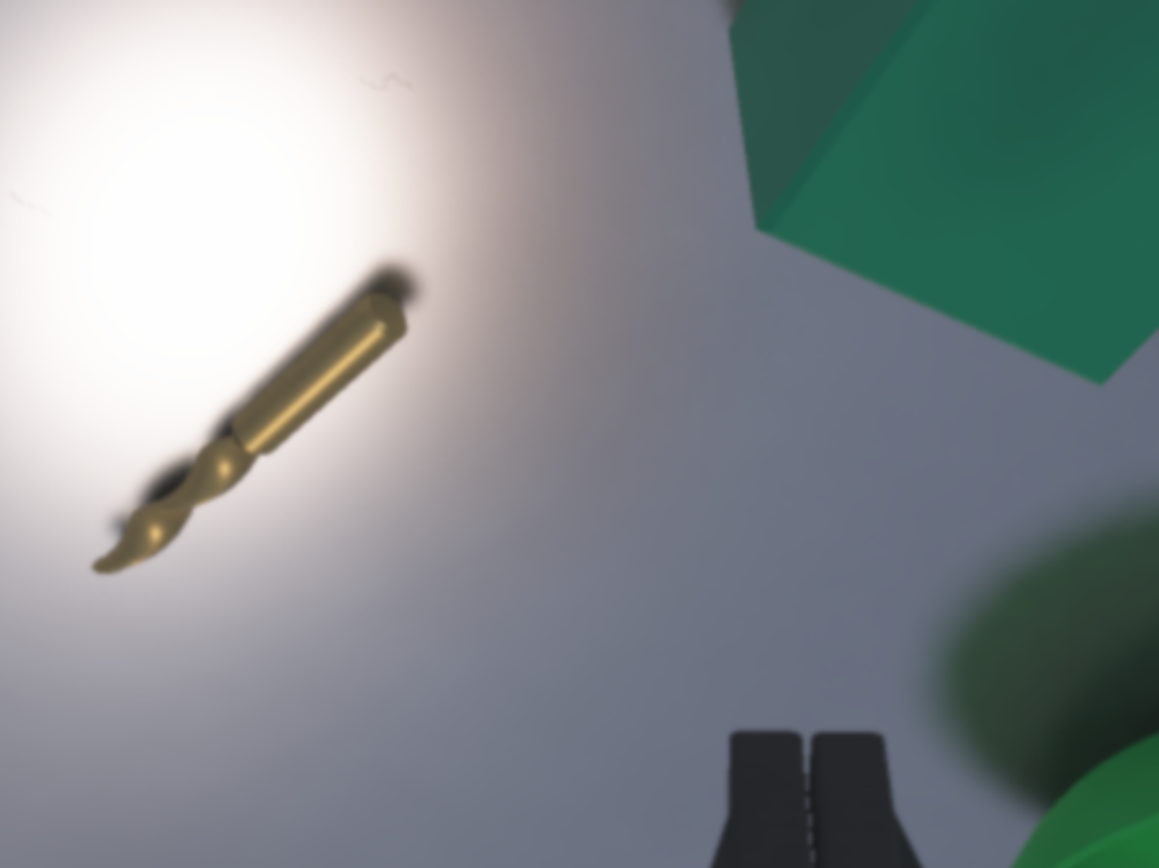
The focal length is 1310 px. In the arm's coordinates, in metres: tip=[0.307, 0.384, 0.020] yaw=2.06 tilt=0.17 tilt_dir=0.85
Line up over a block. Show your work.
Block: pixel (1049, 73)
Going straight down, the gripper lands at: (733, 180)
Gap right in the image ~ 0.029 m
Gap up in the image ~ 0.047 m
Image right, in the arm's axes = (cos(yaw), sin(yaw)) = (cos(2.06), sin(2.06)) = (-0.470, 0.883)
Image up, in the arm's axes = (-sin(yaw), cos(yaw)) = (-0.883, -0.470)
Move = gap right * image right + gap up * image up = 0.029 * (-0.470, 0.883) + 0.047 * (-0.883, -0.470) = (-0.055, 0.004) m
Goal = tip + move = (0.307, 0.384) + (-0.055, 0.004) = (0.252, 0.388) m
Length of the move = sqrt((-0.055)**2 + 0.004**2) = 0.055 m
Lined up before the move (within 0.02 m)? 0.055 >= 0.02, so no
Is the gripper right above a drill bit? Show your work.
Drill bit: pixel (263, 426)
Going straight down, the gripper lands at: (733, 180)
Gap right in the image ~ -0.083 m
Gap up in the image ~ -0.043 m
Image right, in the arm's axes = (cos(yaw), sin(yaw)) = (cos(2.06), sin(2.06)) = (-0.470, 0.883)
Image up, in the arm's axes = (-sin(yaw), cos(yaw)) = (-0.883, -0.470)
Move = gap right * image right + gap up * image up = -0.083 * (-0.470, 0.883) + (-0.043) * (-0.883, -0.470) = (0.077, -0.053) m
Goal = tip + move = (0.307, 0.384) + (0.077, -0.053) = (0.384, 0.331) m
Length of the move = sqrt(0.077**2 + (-0.053)**2) = 0.093 m
Lined up (within 0.02 m)? 0.093 >= 0.02, so no
